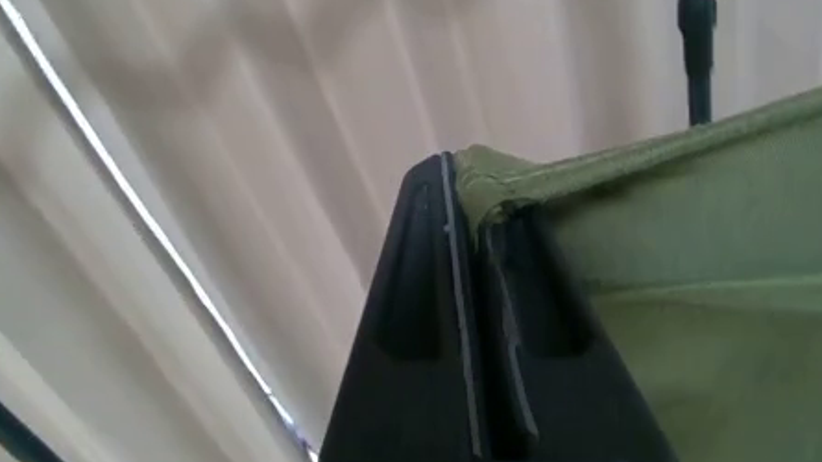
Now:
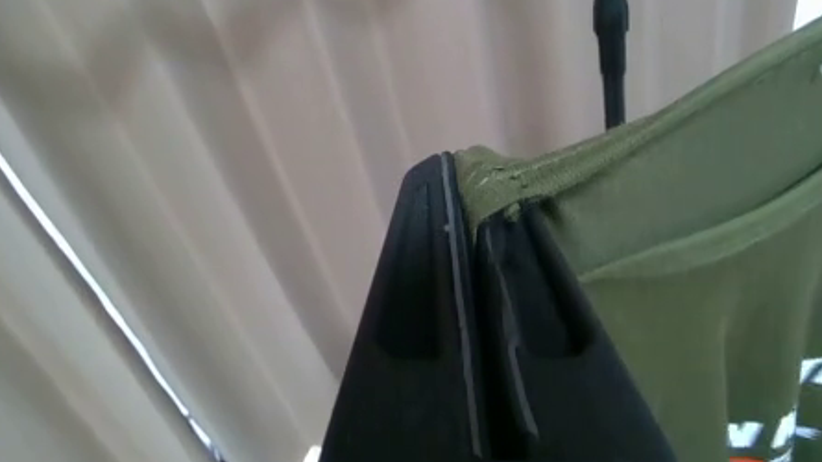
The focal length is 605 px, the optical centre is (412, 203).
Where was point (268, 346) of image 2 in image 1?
[345, 332]
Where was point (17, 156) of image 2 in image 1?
[119, 151]
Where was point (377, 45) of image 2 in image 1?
[455, 40]
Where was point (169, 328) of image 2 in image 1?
[253, 311]
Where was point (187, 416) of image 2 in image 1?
[268, 394]
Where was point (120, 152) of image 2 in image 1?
[210, 147]
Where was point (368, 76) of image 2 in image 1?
[445, 72]
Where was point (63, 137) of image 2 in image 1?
[159, 134]
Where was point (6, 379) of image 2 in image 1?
[111, 352]
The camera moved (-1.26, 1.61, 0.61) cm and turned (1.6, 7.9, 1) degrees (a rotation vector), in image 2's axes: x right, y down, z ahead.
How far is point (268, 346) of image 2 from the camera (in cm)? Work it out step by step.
Same point in image 1: (345, 332)
Lens distortion: small
With the camera's turn undone = (345, 332) rotated by (-1.6, -7.9, -1) degrees = (260, 355)
Disparity in y = 355 − 346 = 9 px, too small to triangulate
Depth by eye ≈ 91.5 cm
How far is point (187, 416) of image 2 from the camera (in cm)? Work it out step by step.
Same point in image 1: (268, 394)
Lens distortion: small
With the camera's turn undone = (268, 394) rotated by (-1.6, -7.9, -1) degrees = (178, 425)
Disparity in x = 178 − 187 = -9 px, too small to triangulate
Depth by eye ≈ 88.8 cm
